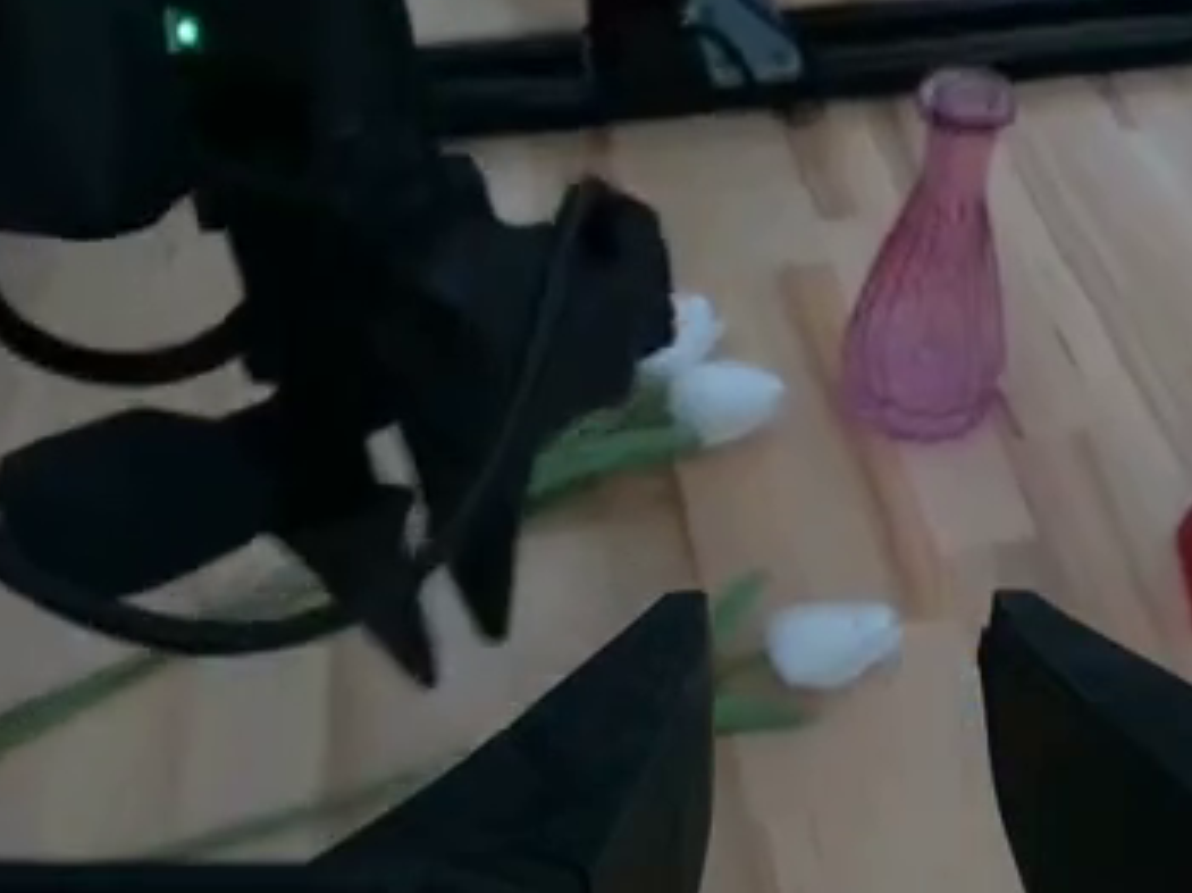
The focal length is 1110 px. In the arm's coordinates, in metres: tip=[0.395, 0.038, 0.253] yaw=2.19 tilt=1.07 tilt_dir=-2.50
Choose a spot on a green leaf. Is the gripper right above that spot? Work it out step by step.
Green leaf: pixel (49, 710)
Spot straight below the gripper: below the picture
Offset right in the picture: about -0.262 m
Offset up in the picture: about 0.119 m
Picture right, in the arm's axes = (cos(yaw), sin(yaw)) = (cos(2.19), sin(2.19)) = (-0.580, 0.814)
Picture up, in the arm's axes = (-sin(yaw), cos(yaw)) = (-0.814, -0.580)
Move = offset right * picture right + offset up * picture up = -0.262 * (-0.580, 0.814) + 0.119 * (-0.814, -0.580) = (0.055, -0.282) m
Goal = tip + move = (0.395, 0.038) + (0.055, -0.282) = (0.450, -0.244) m
Distance to move = sqrt(0.055^2 + (-0.282)^2) = 0.287 m
Lined up (within 0.02 m)? 0.287 >= 0.02, so no
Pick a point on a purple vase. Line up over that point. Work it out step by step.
Purple vase: pixel (928, 335)
Spot straight below the gripper: below the picture
Offset right in the picture: about 0.050 m
Offset up in the picture: about 0.261 m
Picture right, in the arm's axes = (cos(yaw), sin(yaw)) = (cos(2.19), sin(2.19)) = (-0.580, 0.814)
Picture up, in the arm's axes = (-sin(yaw), cos(yaw)) = (-0.814, -0.580)
Move = offset right * picture right + offset up * picture up = 0.050 * (-0.580, 0.814) + 0.261 * (-0.814, -0.580) = (-0.241, -0.111) m
Goal = tip + move = (0.395, 0.038) + (-0.241, -0.111) = (0.154, -0.073) m
Distance to move = sqrt((-0.241)^2 + (-0.111)^2) = 0.265 m
Lined up already (within 0.02 m)? 0.265 >= 0.02, so no
